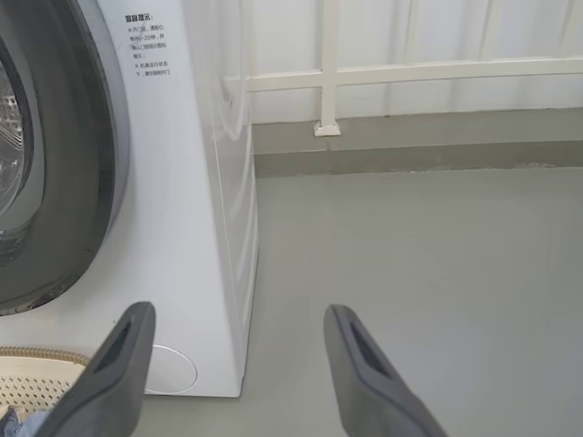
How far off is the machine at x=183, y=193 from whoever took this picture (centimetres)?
Roughly 40.6 centimetres.
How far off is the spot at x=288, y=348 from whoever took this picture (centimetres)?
Roughly 68.0 centimetres.
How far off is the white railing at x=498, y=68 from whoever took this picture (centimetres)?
Roughly 118.4 centimetres.
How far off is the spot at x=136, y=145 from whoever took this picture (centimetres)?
Roughly 38.1 centimetres.
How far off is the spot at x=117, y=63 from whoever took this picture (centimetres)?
Roughly 33.9 centimetres.
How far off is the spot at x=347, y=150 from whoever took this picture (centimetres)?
Roughly 119.9 centimetres.
